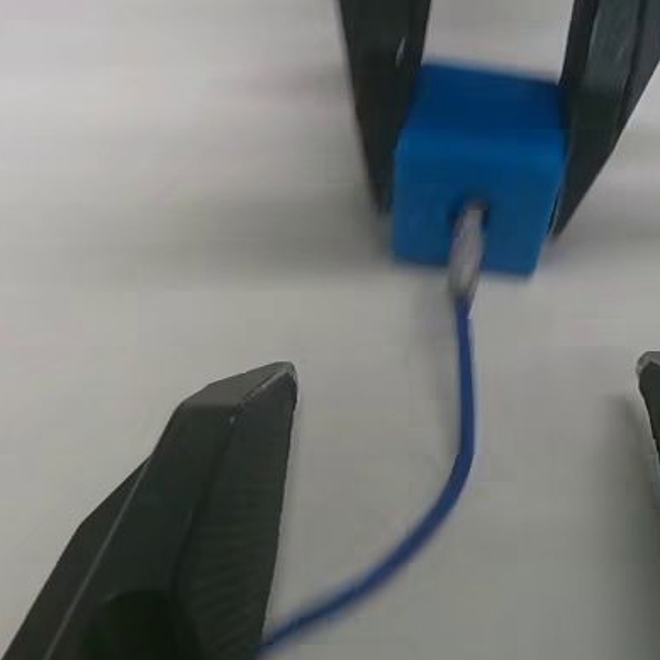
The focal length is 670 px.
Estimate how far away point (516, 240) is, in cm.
12.4
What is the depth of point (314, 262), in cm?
13.1
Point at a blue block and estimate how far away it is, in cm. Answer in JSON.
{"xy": [482, 139], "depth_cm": 11.4}
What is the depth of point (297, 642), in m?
0.085
